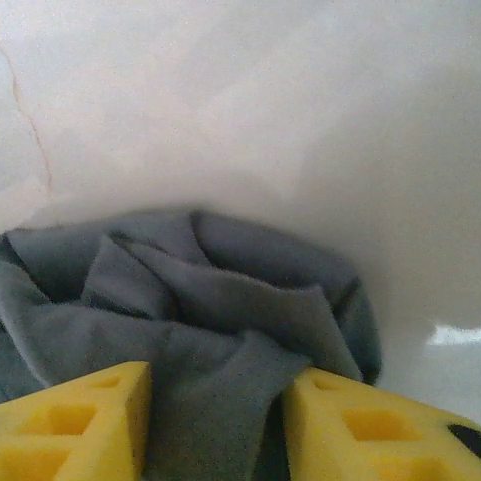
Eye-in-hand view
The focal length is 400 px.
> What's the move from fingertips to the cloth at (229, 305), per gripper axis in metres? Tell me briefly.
Should be 0.003 m right, 0.015 m up and 0.010 m forward.
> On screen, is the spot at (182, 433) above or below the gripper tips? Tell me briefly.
The spot at (182, 433) appears below the gripper tips in the 2D image.
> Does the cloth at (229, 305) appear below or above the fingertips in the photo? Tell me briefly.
In the photo, the cloth at (229, 305) is above the fingertips.
